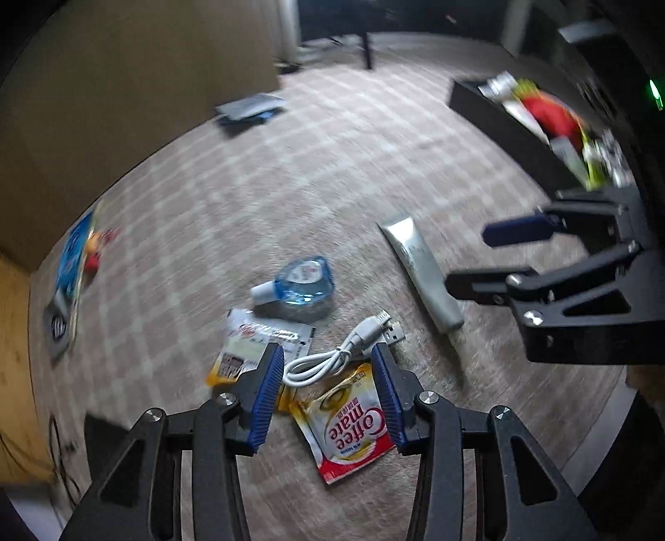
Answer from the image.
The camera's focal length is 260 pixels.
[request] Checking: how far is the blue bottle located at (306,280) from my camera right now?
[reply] 15.7 cm
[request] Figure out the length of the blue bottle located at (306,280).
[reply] 5.4 cm
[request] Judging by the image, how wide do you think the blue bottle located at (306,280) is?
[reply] 2.6 cm
